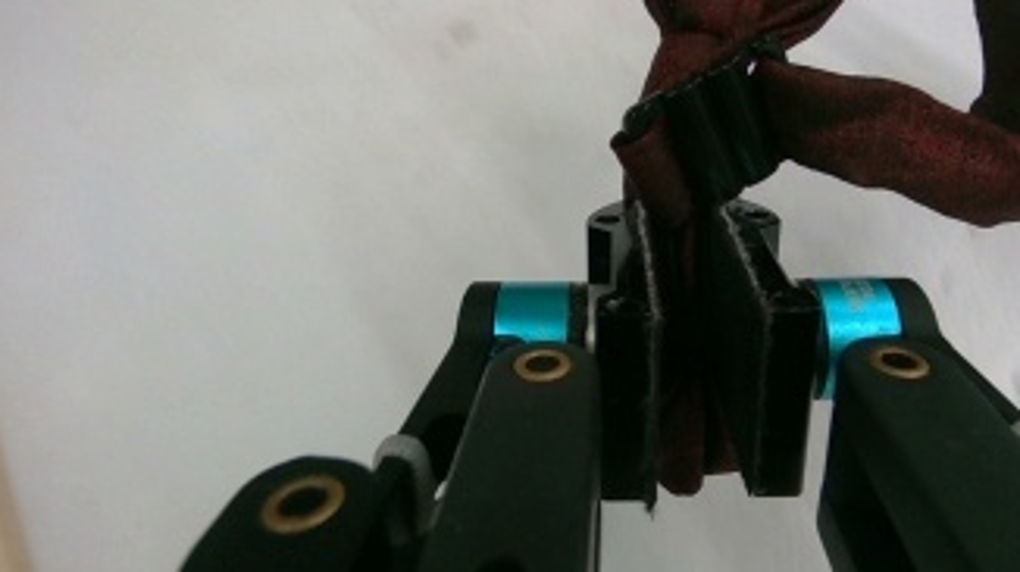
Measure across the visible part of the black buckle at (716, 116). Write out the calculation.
Physical span ≈ 1.6 cm
Endpoints: (695, 76), (750, 181)
Span in the image = sqrt((750 - 695)^2 + (181 - 76)^2) = 119 px
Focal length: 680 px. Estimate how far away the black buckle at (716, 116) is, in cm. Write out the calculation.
Depth = focal length * physical span / span in the image = 680 * 1.6 / 119 = 9.1 cm
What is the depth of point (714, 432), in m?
0.102
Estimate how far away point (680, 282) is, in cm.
9.6
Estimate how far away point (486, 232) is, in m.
0.183
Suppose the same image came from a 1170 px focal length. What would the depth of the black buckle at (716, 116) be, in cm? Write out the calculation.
Depth = focal length * physical span / span in the image = 1170 * 1.6 / 119 = 15.7 cm
